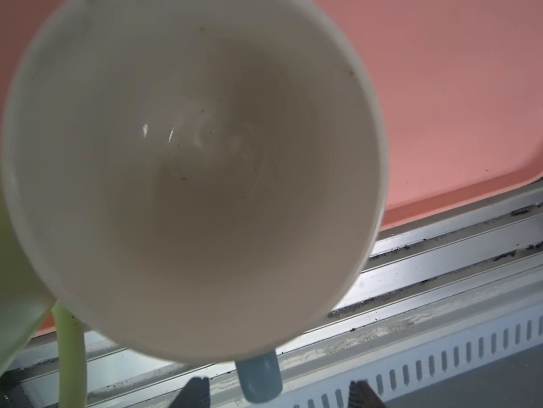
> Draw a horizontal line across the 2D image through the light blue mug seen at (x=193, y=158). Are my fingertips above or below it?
below
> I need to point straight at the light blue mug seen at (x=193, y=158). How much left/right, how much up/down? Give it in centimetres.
left: 3.9 and up: 4.8
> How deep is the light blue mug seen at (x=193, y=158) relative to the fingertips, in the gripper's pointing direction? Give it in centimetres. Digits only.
8.0
